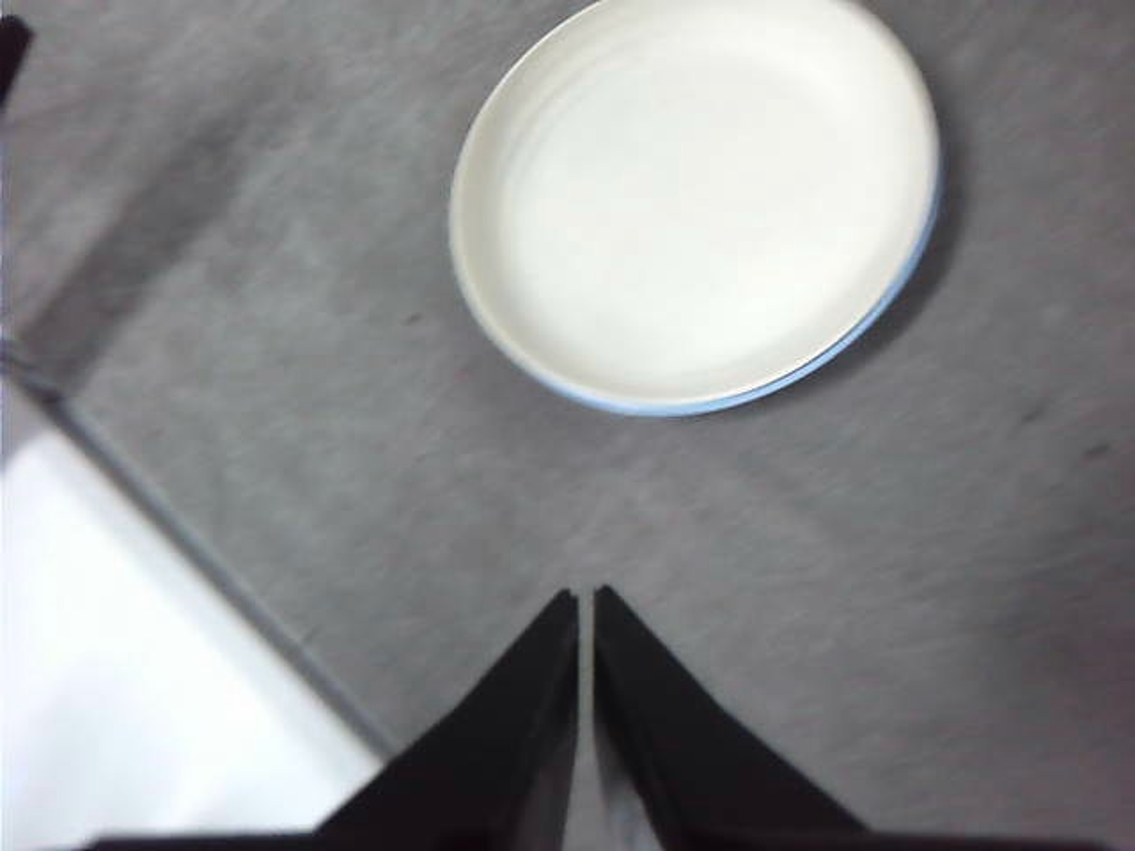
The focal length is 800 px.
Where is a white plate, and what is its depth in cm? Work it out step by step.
Pixel: (696, 185)
Opposite edges: (451, 207), (935, 207)
Apparent size = 935 - 451 = 484 px
Actual size ≈ 20.4 cm
Distance = focal length × actual size / apparent size = 800 × 20.4 / 484 = 33.7 cm
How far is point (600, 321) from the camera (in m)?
0.359
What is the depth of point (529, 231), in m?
0.380
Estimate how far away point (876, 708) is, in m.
0.286
